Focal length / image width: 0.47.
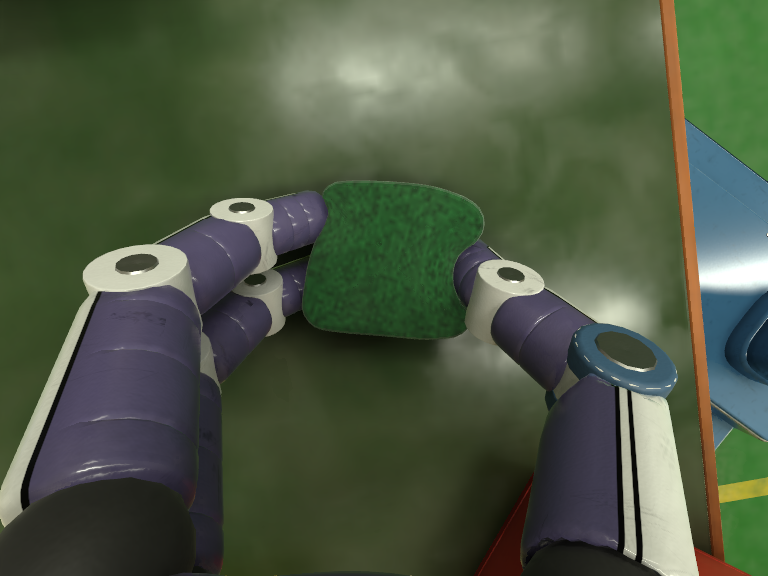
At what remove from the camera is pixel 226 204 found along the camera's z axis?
10.2cm

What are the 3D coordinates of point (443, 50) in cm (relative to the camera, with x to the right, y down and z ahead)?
(2.1, -8.6, 13.6)

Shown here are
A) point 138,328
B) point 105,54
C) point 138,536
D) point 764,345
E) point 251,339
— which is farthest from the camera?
point 764,345

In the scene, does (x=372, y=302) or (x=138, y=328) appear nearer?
(x=138, y=328)

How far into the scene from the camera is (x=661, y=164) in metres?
0.141

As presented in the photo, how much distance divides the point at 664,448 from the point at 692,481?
132 mm

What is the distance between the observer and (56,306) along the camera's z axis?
0.465 ft

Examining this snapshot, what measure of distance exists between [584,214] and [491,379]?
0.236ft

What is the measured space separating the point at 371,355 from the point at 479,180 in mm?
78

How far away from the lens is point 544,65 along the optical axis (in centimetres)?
13.7

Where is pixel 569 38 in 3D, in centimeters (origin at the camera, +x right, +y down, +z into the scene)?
(6.7, -9.0, 13.6)

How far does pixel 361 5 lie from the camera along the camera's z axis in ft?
0.439

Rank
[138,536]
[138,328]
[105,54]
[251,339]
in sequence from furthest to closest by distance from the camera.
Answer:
[105,54]
[251,339]
[138,328]
[138,536]

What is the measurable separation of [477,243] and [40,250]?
15.9cm

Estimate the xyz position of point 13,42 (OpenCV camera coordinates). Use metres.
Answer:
(-0.131, -0.087, 0.133)

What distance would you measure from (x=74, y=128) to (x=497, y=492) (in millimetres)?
211

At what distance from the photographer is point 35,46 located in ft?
0.437

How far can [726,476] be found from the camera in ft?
3.315

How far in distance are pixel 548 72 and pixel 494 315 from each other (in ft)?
0.321

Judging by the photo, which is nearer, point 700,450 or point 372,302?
point 372,302

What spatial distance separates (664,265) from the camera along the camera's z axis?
0.474 feet

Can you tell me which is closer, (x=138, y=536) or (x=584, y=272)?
(x=138, y=536)

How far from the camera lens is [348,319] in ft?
0.373
